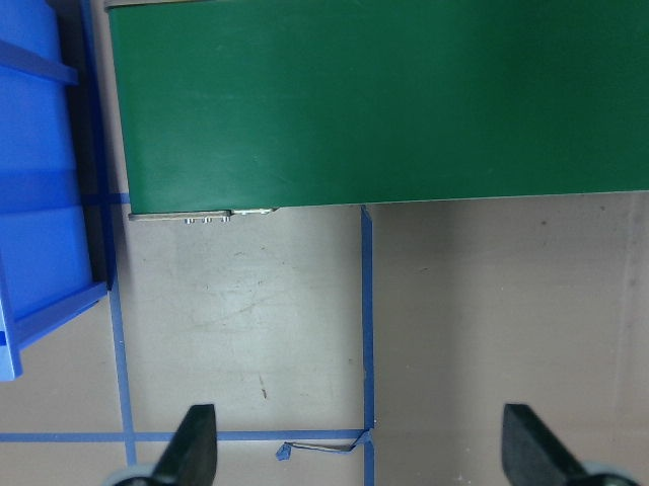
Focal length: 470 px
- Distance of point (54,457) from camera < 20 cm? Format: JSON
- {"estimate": false}
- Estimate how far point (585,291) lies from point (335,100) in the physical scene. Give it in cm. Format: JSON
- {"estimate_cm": 29.1}
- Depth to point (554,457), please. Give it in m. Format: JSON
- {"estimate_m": 0.114}
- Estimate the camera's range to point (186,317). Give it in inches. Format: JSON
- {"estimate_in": 17.6}
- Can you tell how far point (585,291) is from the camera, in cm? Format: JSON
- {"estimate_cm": 43.4}
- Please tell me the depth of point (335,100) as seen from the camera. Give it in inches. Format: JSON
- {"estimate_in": 13.6}
